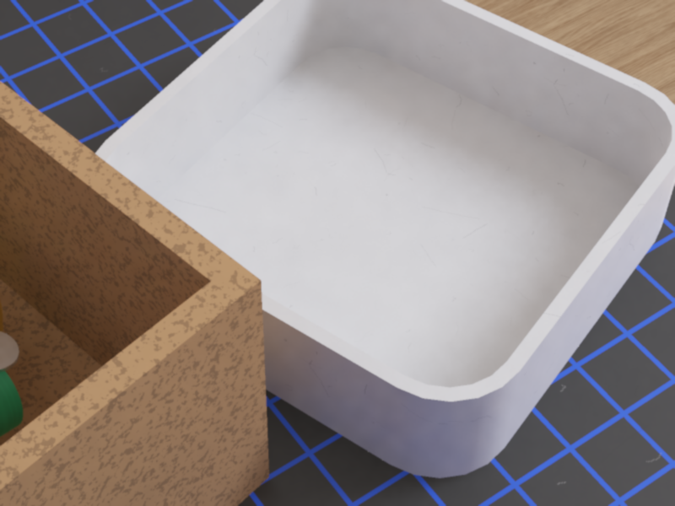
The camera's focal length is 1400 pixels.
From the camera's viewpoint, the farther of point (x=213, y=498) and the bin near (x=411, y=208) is the bin near (x=411, y=208).
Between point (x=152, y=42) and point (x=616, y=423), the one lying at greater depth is point (x=152, y=42).
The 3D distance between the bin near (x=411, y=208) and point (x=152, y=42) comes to 16.4 cm.
